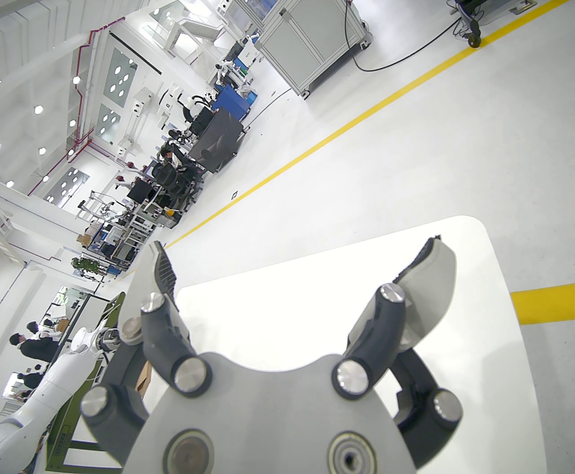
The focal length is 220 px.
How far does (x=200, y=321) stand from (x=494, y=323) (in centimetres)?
70.8

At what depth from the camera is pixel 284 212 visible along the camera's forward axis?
1763mm

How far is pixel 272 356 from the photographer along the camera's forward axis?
0.412 m

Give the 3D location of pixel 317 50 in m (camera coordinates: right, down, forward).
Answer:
(0.385, -1.978, 2.327)

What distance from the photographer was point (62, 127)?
17.380 ft

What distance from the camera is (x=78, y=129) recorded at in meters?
5.792

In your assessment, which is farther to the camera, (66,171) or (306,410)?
(66,171)

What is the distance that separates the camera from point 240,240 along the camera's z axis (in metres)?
2.037

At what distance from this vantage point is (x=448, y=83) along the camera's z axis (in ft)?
3.899

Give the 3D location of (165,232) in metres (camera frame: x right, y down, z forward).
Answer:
(-2.330, 0.140, 4.181)

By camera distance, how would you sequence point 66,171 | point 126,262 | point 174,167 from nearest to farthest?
point 174,167
point 126,262
point 66,171

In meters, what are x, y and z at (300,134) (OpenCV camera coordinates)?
(0.181, -0.976, 2.291)

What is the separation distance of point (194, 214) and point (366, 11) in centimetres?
407.0

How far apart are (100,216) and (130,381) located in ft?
18.309

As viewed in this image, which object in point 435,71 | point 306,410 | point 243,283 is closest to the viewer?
point 306,410

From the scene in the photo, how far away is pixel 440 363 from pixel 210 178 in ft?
13.774

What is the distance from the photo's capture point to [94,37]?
4.651 meters

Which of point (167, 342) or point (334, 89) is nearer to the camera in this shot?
point (167, 342)

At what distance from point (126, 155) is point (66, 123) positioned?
63.73 inches

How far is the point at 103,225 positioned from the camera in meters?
4.190

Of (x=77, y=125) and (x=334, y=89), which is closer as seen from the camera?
(x=334, y=89)

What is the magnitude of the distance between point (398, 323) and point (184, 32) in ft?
24.957

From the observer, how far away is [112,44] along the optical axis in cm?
516.2
